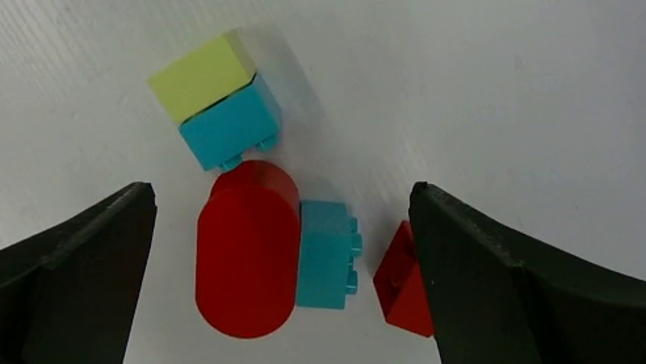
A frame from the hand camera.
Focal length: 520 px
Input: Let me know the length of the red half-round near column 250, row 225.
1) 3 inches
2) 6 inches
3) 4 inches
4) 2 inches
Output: 1
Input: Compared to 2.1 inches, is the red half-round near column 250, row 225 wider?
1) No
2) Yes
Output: 1
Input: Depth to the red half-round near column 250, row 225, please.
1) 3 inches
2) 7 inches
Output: 2
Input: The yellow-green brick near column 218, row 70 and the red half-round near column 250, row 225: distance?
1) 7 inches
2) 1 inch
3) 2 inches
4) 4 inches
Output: 3
